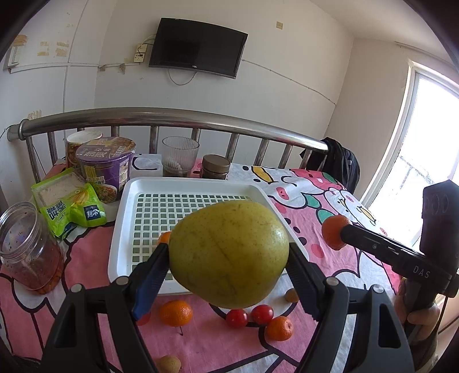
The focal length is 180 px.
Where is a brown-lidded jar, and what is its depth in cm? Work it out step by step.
Position in the image: (215, 166)
Opposite edges: (201, 165), (229, 168)
Size in the image = sqrt((229 - 201)^2 + (168 - 165)^2) = 28 px
True size ≈ 6.8 cm
Distance from the camera = focal length * true size / size in the image = 180 * 6.8 / 28 = 43.7 cm
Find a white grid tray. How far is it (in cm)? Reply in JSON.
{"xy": [153, 205], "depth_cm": 32.6}
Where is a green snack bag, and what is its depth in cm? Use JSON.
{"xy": [82, 205], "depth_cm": 21.7}
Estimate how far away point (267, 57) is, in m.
1.25
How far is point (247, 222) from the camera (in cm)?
8.6
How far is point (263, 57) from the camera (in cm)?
125.2
